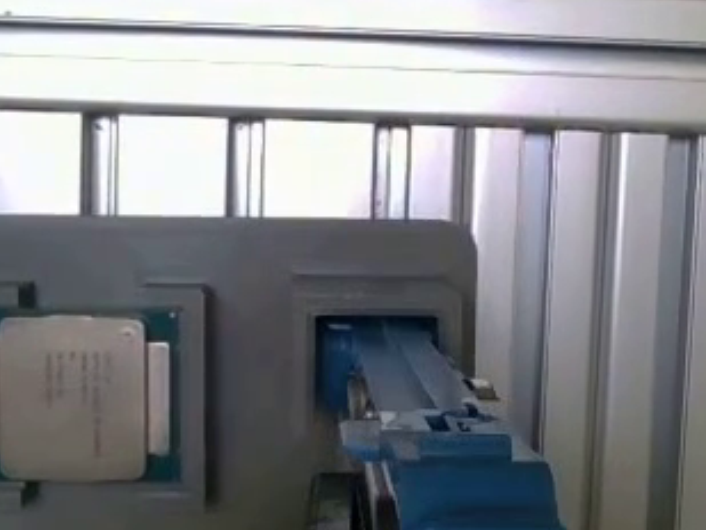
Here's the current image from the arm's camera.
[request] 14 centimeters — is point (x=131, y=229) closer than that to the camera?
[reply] no
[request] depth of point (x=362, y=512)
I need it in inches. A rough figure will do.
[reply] 6 inches
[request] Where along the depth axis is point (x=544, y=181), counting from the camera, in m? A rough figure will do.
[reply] 0.25 meters
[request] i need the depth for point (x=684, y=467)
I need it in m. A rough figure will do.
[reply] 0.26 meters
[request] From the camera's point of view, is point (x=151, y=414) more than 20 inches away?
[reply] no
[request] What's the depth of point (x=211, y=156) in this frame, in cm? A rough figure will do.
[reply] 25 centimeters
